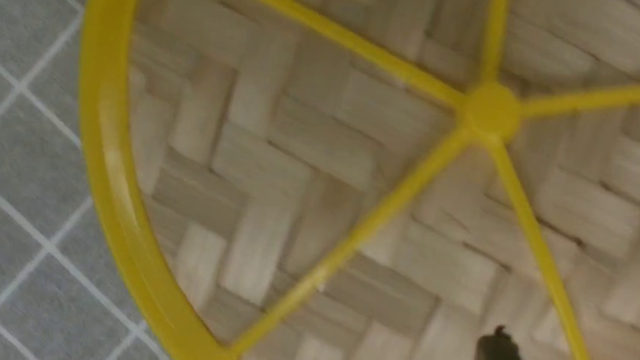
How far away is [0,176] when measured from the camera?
25.5 cm

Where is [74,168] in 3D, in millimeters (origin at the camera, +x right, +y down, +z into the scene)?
(-93, -4, 255)

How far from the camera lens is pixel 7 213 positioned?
0.26 m

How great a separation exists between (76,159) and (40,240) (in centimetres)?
3.6

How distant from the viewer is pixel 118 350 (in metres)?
0.28

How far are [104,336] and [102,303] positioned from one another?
0.049 feet

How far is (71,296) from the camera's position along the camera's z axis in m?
0.27

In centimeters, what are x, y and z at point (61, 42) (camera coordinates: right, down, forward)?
(-9.4, -5.0, 24.7)

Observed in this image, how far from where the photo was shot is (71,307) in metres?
0.27

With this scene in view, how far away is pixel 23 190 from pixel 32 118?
0.03 meters

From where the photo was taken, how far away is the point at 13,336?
0.871 ft

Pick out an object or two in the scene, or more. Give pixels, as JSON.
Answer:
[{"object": "lid", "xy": [317, 191]}]

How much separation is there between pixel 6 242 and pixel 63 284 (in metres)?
0.03

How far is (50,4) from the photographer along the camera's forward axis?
245 mm

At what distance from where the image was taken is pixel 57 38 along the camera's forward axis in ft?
0.81
